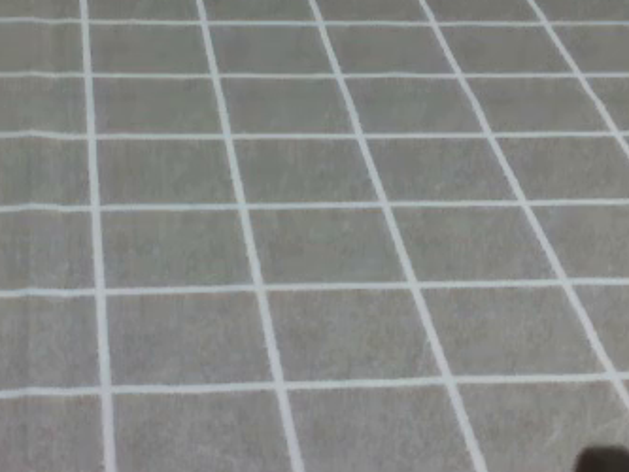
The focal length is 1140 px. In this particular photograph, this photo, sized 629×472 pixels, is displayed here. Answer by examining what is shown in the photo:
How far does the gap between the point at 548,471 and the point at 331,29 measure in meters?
0.222

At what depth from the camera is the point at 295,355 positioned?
0.337 metres

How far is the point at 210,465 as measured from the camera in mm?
302

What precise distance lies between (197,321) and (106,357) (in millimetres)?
31

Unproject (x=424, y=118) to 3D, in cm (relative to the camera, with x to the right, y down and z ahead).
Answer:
(4.1, -4.5, 44.1)

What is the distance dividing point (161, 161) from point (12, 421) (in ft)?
0.405

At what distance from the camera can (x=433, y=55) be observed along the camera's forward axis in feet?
1.559

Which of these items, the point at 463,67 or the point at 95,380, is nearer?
the point at 95,380

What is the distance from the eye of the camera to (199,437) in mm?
309

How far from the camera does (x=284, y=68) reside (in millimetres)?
449

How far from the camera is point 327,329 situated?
0.348m

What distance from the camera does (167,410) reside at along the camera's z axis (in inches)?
12.34

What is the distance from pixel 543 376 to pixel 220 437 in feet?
0.334

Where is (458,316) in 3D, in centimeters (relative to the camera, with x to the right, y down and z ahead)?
(4.4, 2.5, 36.3)

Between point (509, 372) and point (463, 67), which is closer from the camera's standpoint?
point (509, 372)

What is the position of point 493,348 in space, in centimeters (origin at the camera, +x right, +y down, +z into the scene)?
(5.4, 3.4, 35.5)

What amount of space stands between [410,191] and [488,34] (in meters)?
0.120

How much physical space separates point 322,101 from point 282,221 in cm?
7.4

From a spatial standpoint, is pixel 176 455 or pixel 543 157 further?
pixel 543 157

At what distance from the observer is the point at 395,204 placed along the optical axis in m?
0.399

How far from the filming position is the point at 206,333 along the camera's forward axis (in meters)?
0.338
